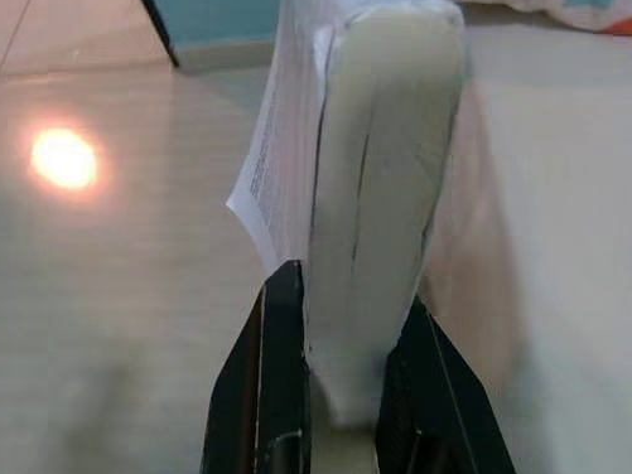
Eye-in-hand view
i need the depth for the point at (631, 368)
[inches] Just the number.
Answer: 10.4
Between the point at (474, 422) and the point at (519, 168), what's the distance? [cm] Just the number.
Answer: 29.4
